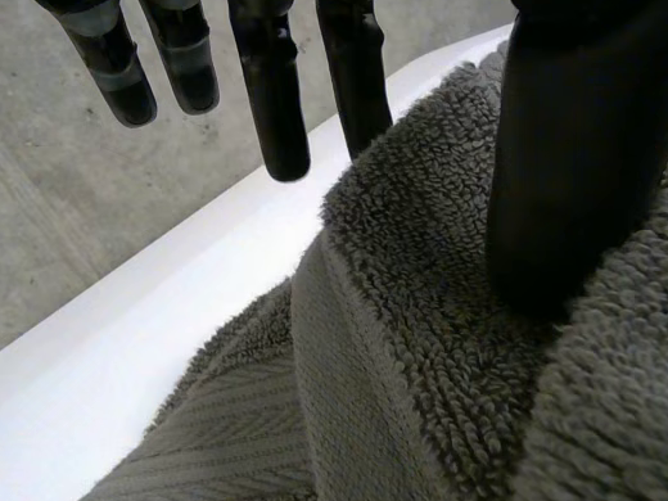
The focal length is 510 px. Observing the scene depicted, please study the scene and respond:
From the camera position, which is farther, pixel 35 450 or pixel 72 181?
pixel 72 181

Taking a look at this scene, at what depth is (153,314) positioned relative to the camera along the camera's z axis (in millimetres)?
364

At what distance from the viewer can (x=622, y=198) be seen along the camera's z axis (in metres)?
0.068

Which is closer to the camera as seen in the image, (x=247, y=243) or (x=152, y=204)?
(x=247, y=243)

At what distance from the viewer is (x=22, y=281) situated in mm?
503

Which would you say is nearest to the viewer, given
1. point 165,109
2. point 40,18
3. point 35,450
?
point 35,450

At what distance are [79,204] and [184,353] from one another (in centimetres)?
33.0

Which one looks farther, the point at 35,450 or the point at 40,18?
the point at 40,18

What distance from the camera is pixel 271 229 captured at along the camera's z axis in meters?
0.408

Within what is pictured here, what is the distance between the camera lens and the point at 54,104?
521 mm

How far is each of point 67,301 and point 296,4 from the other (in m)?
0.498

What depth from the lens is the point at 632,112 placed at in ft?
0.202

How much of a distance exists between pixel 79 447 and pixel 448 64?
25.08 inches

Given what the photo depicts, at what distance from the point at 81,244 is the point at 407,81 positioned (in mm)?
480

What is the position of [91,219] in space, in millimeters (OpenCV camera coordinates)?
(-259, -34, 544)

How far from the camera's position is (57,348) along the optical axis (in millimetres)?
405

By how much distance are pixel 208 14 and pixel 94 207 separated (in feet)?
0.919

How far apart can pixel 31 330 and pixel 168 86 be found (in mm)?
306

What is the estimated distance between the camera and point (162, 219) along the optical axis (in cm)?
59.4

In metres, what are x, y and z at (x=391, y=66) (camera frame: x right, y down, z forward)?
(0.097, -0.311, 0.850)

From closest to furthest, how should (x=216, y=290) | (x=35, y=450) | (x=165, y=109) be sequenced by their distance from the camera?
1. (x=35, y=450)
2. (x=216, y=290)
3. (x=165, y=109)

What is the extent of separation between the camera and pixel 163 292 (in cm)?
39.7

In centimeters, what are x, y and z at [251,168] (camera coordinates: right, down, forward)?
(-10.9, -10.8, 67.0)
